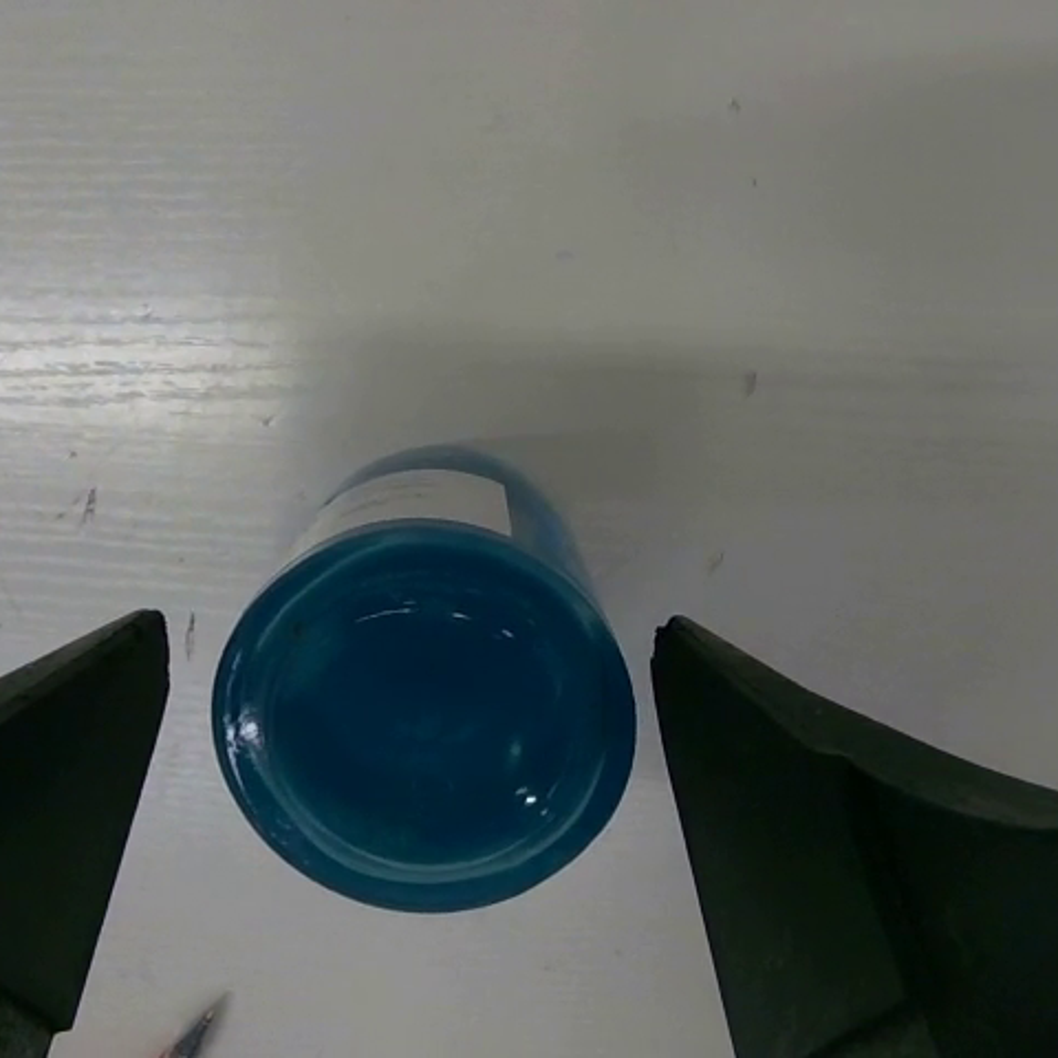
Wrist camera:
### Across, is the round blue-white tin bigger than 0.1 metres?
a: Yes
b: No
b

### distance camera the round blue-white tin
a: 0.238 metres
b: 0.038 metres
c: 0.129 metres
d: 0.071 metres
c

